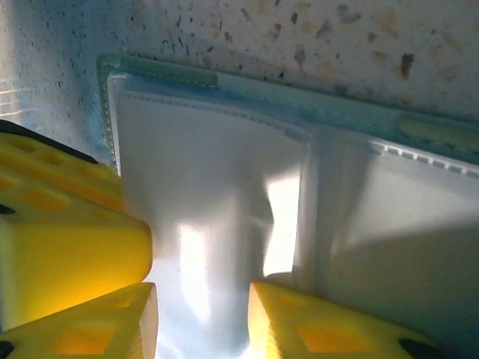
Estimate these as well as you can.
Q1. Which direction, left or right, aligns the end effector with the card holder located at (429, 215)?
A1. right

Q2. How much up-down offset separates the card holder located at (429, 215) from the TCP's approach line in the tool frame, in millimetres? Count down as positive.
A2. -38

